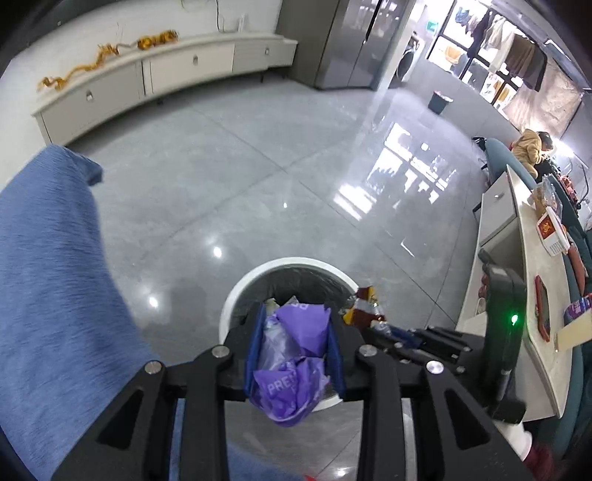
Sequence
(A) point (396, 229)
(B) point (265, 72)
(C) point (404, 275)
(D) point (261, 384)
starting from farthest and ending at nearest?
(B) point (265, 72) > (A) point (396, 229) > (C) point (404, 275) > (D) point (261, 384)

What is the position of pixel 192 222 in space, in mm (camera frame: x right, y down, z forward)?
(-316, -84, 665)

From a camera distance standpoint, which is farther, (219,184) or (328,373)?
(219,184)

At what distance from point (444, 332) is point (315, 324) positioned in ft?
0.621

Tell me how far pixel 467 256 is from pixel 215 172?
1.191 m

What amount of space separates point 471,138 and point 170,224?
3727 millimetres

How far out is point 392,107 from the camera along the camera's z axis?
1.699m

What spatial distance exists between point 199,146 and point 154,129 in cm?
34.4

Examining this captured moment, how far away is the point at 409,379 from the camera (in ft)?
0.208

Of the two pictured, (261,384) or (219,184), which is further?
(219,184)

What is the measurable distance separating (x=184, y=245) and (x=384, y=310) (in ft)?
2.086

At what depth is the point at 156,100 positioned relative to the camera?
1.033 metres

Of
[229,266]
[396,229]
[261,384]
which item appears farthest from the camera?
[396,229]

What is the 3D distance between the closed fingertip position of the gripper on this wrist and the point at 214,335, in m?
0.469

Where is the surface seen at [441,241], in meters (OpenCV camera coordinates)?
(0.674, -0.037, 0.869)

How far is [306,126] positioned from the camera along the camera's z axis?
1.093 meters

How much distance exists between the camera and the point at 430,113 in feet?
6.857

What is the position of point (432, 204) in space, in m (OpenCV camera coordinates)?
(0.716, -0.227, 0.991)

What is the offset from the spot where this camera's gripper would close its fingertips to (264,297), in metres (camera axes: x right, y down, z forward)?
(-0.052, 0.056, 0.287)

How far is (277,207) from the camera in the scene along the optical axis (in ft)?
2.484

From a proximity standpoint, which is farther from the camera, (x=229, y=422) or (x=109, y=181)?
(x=109, y=181)

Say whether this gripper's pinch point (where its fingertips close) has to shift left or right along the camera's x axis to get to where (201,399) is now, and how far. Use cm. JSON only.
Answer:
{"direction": "left", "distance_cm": 2.6}

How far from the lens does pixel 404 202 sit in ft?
3.055

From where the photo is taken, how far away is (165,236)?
62.2cm

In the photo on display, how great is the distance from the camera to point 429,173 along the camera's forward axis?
1160 millimetres

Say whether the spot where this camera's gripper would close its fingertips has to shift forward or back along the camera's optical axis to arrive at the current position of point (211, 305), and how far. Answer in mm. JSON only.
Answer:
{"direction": "forward", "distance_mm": 424}

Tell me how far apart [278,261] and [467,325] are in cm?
57.3
